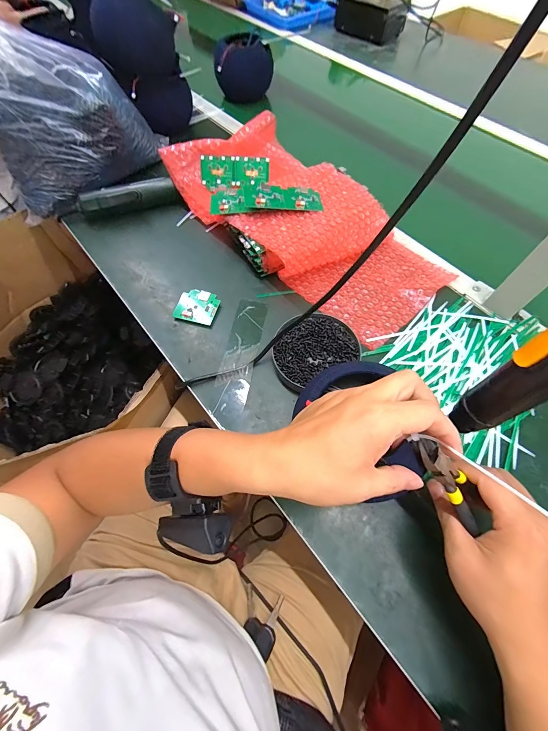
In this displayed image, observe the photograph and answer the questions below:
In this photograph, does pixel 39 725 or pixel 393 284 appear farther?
pixel 393 284

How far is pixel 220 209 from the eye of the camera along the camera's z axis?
46.2 centimetres

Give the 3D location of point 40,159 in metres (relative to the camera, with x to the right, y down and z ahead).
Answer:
(-0.386, -0.341, 0.496)

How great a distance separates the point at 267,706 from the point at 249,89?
1.117 m

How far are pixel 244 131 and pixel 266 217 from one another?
189 mm

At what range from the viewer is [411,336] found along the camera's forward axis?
41.9 centimetres

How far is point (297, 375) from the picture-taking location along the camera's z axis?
1.238 feet

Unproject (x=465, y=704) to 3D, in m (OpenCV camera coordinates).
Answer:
(0.162, 0.287, 0.254)

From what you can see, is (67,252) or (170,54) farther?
(67,252)

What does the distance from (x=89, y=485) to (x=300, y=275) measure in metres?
0.387

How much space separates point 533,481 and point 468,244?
523 mm

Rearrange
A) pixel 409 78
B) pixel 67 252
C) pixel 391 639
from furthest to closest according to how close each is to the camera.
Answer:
pixel 409 78
pixel 67 252
pixel 391 639

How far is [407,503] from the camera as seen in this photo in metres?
0.328

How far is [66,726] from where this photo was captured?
17.8 cm

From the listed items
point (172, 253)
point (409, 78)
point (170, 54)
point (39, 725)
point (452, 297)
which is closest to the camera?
point (39, 725)

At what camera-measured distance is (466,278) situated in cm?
47.2

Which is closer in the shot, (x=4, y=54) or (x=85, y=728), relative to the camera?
(x=85, y=728)

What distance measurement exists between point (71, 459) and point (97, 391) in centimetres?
70.6

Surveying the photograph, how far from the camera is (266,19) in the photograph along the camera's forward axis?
39.28 inches

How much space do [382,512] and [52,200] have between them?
708 mm

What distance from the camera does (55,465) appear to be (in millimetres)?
299

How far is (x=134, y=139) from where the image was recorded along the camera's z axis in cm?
55.1

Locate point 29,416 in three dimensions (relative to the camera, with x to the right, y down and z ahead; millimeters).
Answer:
(-693, 144, 848)
